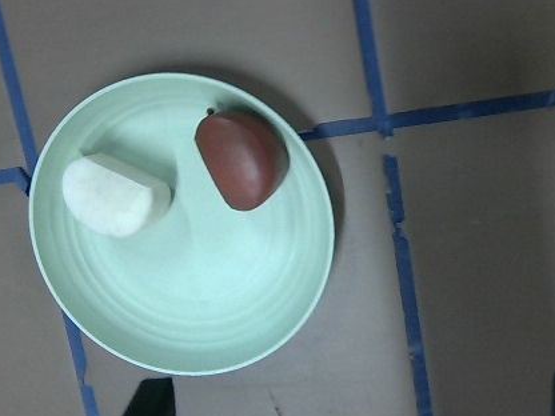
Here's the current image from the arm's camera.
the surface at x=390, y=30 camera distance: 38 cm
direct distance the surface at x=267, y=136–the surface at x=390, y=30: 10 cm
depth reading for the surface at x=228, y=366: 42 cm
depth at the surface at x=367, y=98: 39 cm
the surface at x=288, y=187 camera distance: 40 cm
camera-to-surface at x=267, y=136 distance: 38 cm
depth to the surface at x=154, y=59: 41 cm
